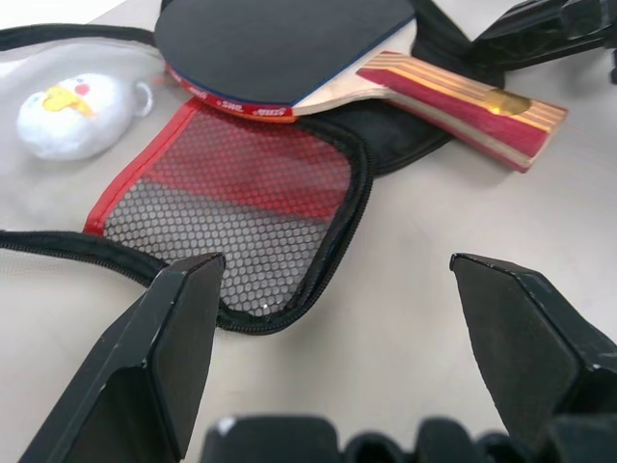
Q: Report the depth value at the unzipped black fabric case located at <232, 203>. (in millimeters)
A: ~172 mm
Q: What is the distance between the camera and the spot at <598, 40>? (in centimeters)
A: ~18.6 cm
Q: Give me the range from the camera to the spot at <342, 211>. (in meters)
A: ~0.166 m
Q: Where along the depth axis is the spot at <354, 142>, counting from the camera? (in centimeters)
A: ~18.2 cm
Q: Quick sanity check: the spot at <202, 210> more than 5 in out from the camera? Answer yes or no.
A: yes
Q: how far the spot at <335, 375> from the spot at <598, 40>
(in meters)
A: ~0.202 m
